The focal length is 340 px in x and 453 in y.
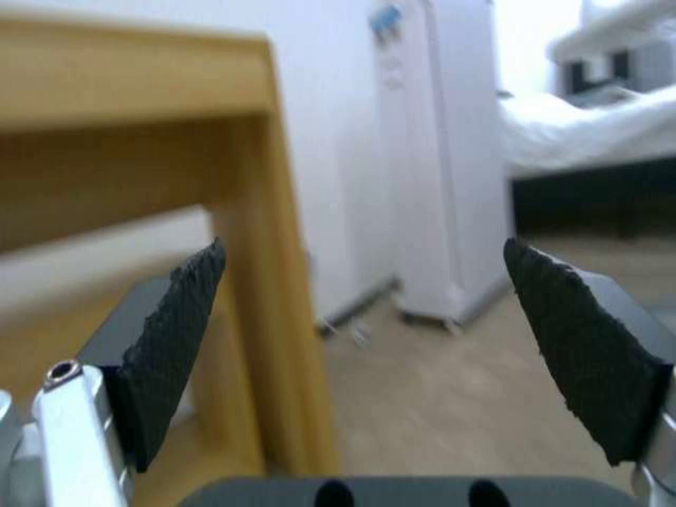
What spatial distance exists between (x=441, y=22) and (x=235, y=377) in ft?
3.533

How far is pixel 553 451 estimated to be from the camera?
2.549ft

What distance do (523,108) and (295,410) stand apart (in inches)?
81.02

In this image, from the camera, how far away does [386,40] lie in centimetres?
127.3

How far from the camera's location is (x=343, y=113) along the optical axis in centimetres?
173.0

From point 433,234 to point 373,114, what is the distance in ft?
2.575

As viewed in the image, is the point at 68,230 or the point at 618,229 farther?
the point at 618,229

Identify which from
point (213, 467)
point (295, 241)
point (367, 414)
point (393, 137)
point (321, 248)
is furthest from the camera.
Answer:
point (321, 248)

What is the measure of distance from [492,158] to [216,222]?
1121 millimetres

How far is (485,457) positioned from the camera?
812mm

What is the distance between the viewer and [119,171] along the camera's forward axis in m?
0.757

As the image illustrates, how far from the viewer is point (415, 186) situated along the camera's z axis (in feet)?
4.338

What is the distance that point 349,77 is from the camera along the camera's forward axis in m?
1.763

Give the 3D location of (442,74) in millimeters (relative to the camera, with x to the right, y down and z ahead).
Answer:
(359, -472, 1184)

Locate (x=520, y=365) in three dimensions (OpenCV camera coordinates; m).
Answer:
(0.580, 0.269, 1.092)

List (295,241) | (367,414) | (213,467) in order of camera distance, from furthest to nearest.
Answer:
(367,414) → (213,467) → (295,241)

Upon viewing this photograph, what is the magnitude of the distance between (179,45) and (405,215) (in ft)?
3.336

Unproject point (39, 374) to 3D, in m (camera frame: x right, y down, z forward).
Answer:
(-0.484, 0.146, 0.544)

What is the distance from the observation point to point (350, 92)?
1763 millimetres

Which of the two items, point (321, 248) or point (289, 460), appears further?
point (321, 248)

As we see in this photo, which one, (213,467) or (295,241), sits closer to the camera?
(295,241)

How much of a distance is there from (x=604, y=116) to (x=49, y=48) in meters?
2.348

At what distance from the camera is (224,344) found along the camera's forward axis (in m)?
0.793
